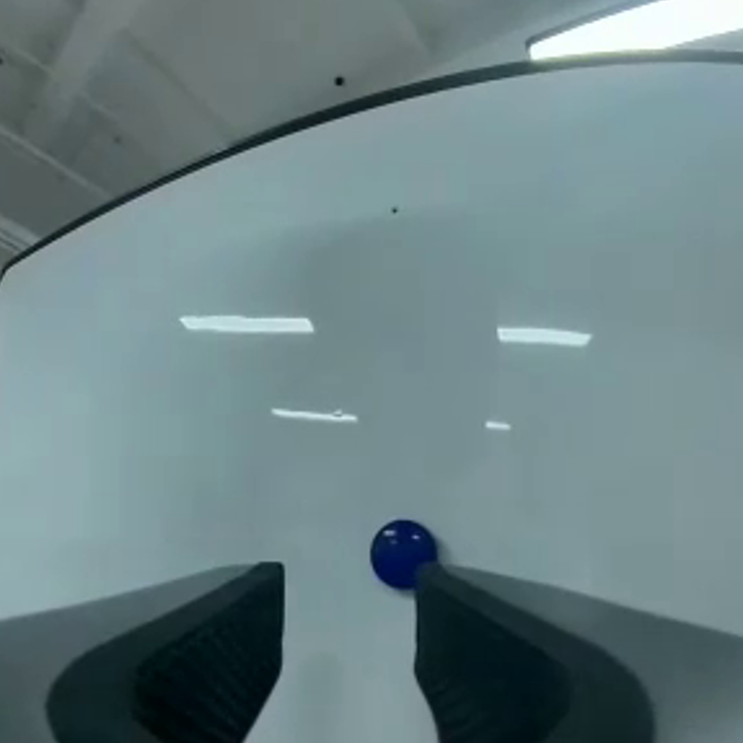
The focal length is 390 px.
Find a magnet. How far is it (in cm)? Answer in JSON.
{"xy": [405, 552], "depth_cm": 15.6}
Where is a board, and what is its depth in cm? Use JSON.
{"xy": [550, 407], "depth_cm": 16.2}
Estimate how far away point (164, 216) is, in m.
0.374
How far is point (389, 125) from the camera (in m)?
0.288
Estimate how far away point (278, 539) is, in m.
0.188
